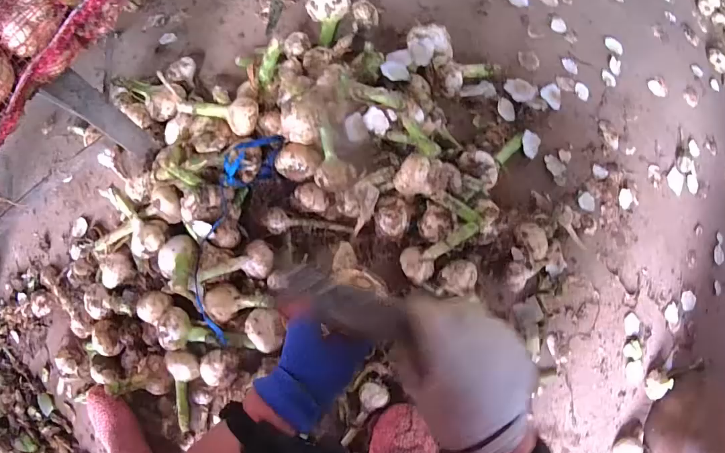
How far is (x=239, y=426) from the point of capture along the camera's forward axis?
28.4 centimetres

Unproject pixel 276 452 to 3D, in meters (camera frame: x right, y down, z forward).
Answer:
(-0.068, 0.178, 0.288)

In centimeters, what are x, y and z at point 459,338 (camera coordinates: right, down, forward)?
(6.4, 7.1, 25.6)

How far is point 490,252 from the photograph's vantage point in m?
0.561

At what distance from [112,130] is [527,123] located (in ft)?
1.929

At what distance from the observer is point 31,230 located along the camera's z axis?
0.581m

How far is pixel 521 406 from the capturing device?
26.3 centimetres

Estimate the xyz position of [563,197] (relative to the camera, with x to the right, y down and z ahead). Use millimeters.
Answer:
(304, -53, 572)

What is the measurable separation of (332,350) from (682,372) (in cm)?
59.8

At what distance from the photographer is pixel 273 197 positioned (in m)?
0.582

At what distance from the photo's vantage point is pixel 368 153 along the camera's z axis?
1.757 ft

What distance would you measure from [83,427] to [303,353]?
0.529 metres

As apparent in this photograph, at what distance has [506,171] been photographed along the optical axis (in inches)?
21.84

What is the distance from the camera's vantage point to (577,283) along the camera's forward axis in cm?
55.0

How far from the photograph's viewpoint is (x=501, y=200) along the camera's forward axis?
1.894 ft

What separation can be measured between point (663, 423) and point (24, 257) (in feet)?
3.688
